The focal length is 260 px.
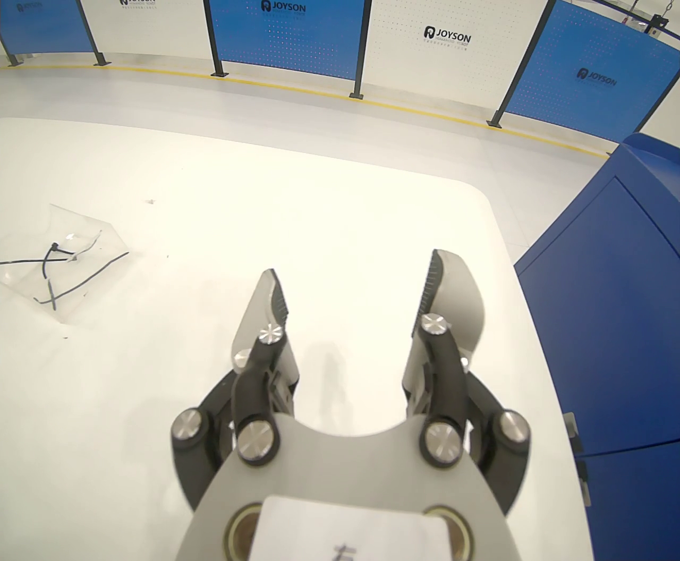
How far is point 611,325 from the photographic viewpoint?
25.3 centimetres

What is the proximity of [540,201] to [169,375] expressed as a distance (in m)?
2.224

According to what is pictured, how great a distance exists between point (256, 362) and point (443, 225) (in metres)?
0.329

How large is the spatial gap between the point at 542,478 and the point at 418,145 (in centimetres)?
223.8

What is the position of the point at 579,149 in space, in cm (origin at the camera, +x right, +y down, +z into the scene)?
(243.7, -122.2, 254.9)

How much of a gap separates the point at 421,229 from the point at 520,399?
0.216 metres

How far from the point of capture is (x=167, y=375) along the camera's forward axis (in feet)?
0.629

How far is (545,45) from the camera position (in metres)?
2.031

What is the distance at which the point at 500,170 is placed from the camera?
1.959 m

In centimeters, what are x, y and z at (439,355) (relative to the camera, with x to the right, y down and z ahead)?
(2.8, 2.8, 7.7)

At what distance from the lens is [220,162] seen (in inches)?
15.10

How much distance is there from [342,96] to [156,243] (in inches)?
111.71

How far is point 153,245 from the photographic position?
0.271m

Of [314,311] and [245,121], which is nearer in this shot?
[314,311]

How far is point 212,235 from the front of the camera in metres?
0.291

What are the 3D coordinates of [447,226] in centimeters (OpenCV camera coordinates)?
(13.8, -5.4, 35.1)

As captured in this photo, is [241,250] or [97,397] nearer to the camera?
[97,397]

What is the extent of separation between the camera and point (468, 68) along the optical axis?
2292 mm

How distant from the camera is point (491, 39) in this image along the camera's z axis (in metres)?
2.091

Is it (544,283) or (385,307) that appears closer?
(385,307)

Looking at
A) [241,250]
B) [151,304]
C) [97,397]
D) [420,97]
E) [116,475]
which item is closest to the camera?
[116,475]

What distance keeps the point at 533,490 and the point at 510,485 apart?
18.7 centimetres

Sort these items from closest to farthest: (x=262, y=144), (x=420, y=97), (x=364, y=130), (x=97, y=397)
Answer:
(x=97, y=397), (x=262, y=144), (x=364, y=130), (x=420, y=97)
